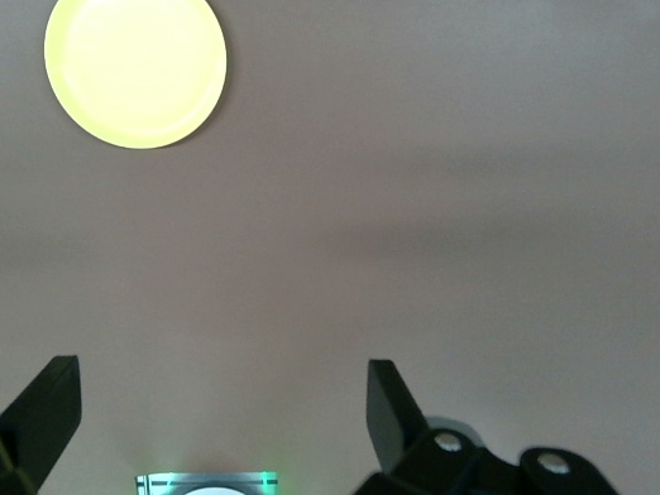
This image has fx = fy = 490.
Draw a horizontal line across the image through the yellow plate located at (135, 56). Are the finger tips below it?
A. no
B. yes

B

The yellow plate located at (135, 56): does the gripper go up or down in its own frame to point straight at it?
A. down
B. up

B

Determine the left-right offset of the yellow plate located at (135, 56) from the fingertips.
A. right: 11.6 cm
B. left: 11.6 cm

B

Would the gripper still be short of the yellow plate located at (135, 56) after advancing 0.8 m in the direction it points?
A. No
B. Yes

A

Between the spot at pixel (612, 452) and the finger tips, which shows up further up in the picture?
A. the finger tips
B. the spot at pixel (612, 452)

A

